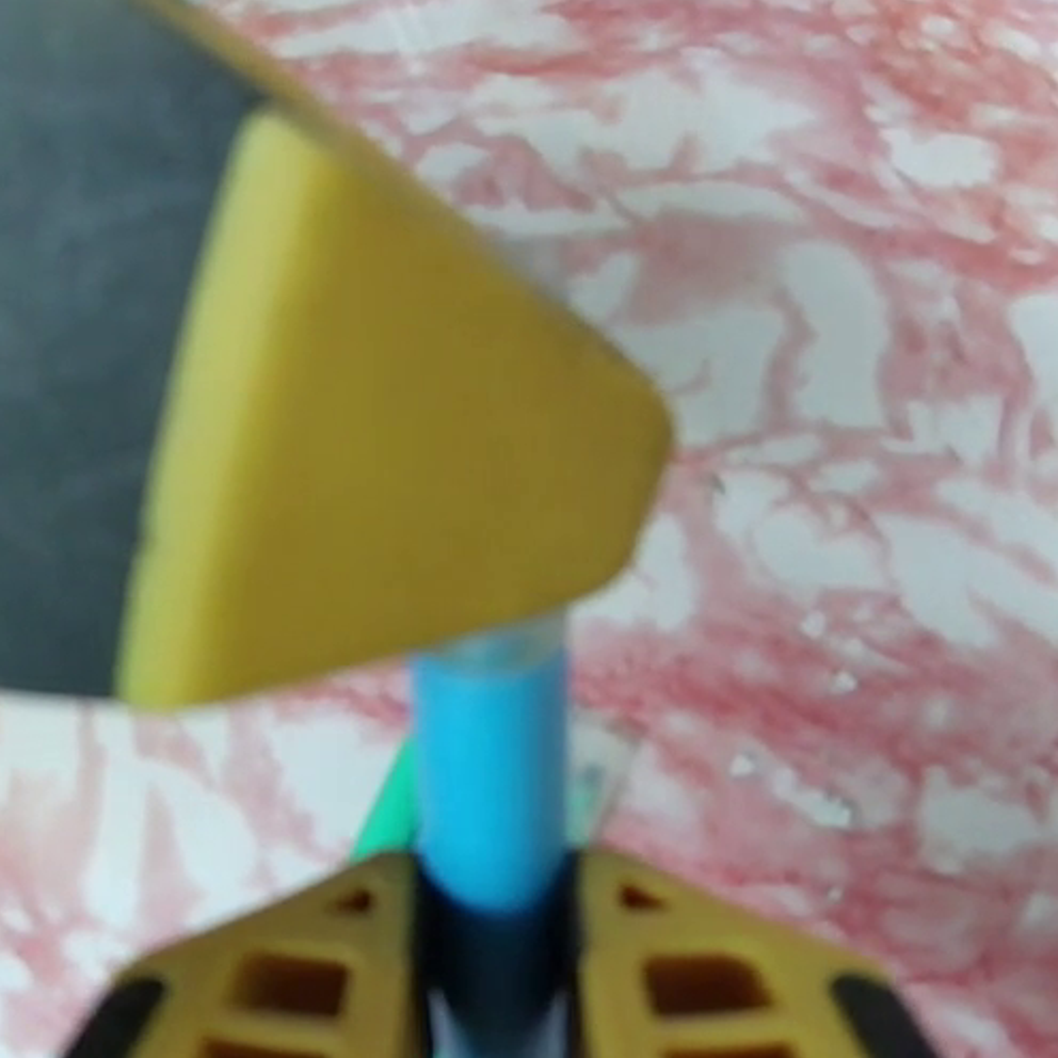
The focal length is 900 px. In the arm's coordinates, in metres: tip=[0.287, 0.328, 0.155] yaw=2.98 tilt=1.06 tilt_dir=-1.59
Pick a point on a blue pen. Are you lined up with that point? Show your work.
Blue pen: pixel (489, 764)
Going straight down, the gripper lands at: (526, 902)
Gap right in the image ≈ 0.003 m
Gap up in the image ≈ 0.012 m
Image right, in the arm's axes = (cos(yaw), sin(yaw)) = (cos(2.98), sin(2.98)) = (-0.987, 0.161)
Image up, in the arm's axes = (-sin(yaw), cos(yaw)) = (-0.161, -0.987)
Move = gap right × image right + gap up × image up = 0.003 × (-0.987, 0.161) + 0.012 × (-0.161, -0.987) = (-0.005, -0.011) m
Target = tip + move = (0.287, 0.328) + (-0.005, -0.011) = (0.282, 0.317) m
Length of the move = √((-0.005)² + (-0.011)²) = 0.012 m
Lined up (within 0.02 m)? 0.012 < 0.02, so yes
